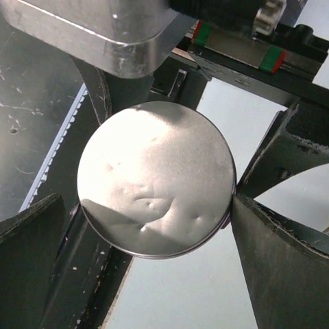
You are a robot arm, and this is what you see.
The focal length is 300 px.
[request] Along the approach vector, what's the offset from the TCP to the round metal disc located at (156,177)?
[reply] roughly 0.009 m
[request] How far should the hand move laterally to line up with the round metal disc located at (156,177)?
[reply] 0.006 m to the right
